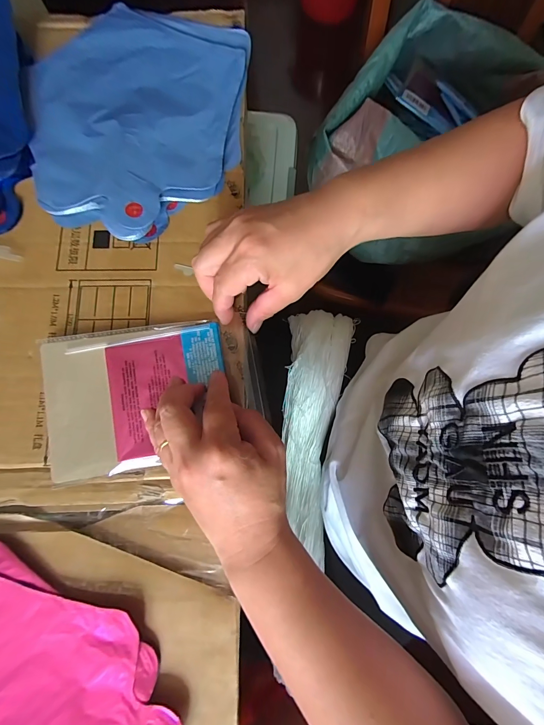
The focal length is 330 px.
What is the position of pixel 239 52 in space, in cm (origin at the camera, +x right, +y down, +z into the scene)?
(-3.2, -32.0, 36.0)

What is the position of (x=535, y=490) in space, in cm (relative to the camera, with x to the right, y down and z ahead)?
(12.0, 5.8, 13.8)

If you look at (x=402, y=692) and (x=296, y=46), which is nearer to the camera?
(x=402, y=692)

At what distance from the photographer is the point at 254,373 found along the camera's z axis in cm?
28.8

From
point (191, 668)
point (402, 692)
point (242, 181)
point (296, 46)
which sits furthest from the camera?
point (296, 46)

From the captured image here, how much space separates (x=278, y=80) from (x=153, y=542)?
2067 millimetres

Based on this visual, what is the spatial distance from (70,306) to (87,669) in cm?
28.4

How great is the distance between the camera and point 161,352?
0.927 ft

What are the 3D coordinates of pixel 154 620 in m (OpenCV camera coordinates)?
(-0.087, 0.193, 0.238)

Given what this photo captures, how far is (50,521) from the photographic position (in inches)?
10.36

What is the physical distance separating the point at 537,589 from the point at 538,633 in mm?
17

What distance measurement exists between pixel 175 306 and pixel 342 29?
193.7cm

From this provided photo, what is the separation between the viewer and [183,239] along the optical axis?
320mm

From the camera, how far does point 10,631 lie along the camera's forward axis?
9.45 inches

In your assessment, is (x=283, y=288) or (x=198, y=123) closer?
(x=283, y=288)

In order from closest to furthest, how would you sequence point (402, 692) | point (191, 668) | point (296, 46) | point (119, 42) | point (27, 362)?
point (402, 692), point (191, 668), point (27, 362), point (119, 42), point (296, 46)

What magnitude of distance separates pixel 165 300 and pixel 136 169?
0.428 ft

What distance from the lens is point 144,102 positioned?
350mm

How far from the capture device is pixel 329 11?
56.81 inches

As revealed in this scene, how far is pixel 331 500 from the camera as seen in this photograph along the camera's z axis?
1.188 ft

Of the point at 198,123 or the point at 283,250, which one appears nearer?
the point at 283,250

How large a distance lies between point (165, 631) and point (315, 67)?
2.16 meters

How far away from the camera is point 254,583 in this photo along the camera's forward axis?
0.670ft
